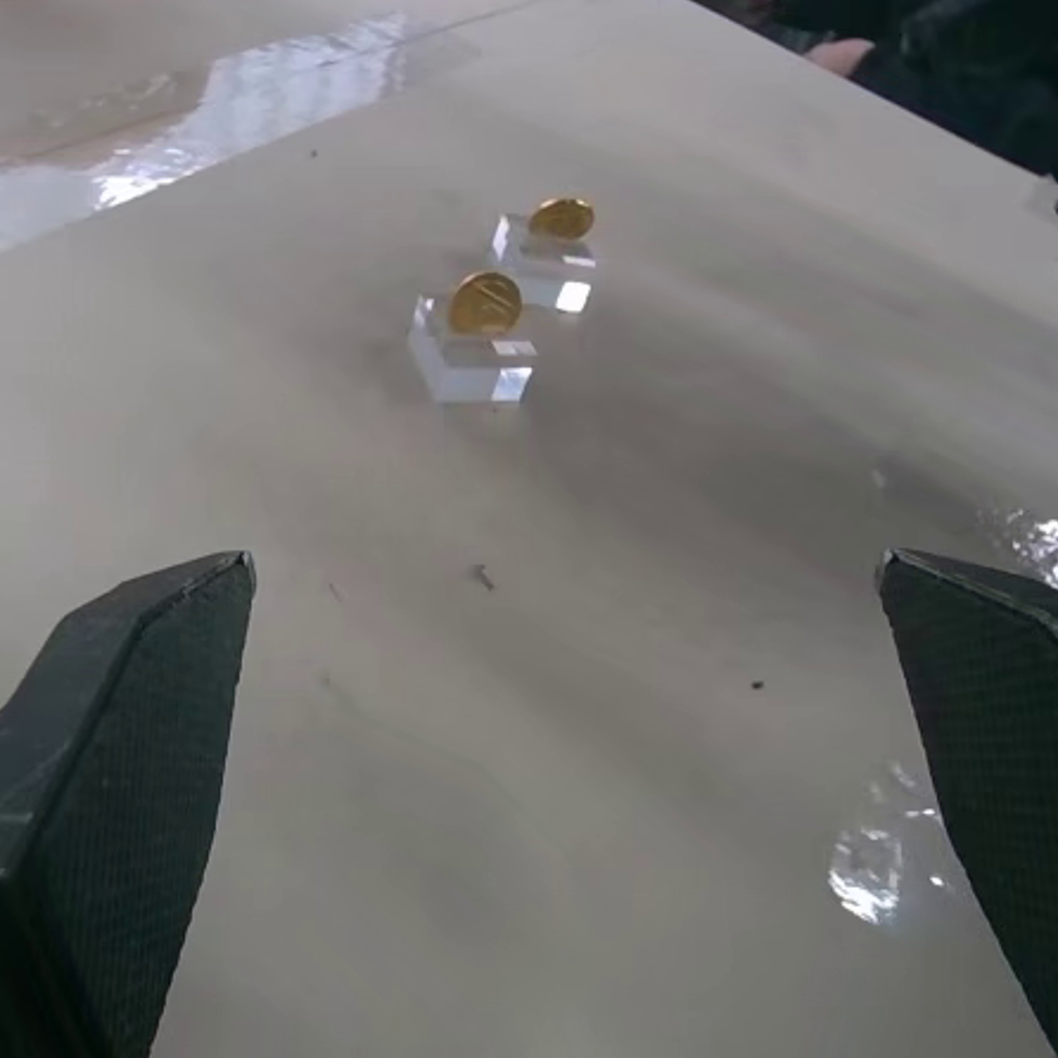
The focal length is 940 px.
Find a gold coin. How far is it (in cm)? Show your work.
Pixel: (489, 302)
Opposite edges: (451, 303), (520, 303)
Apparent span = 520 - 451 = 69 px
True span ≈ 2.0 cm
Distance from the camera = focal length × true span / apparent span = 940 × 2.0 / 69 = 27.2 cm
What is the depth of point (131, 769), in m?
0.069
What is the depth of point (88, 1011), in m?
0.062
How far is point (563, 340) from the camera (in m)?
0.311
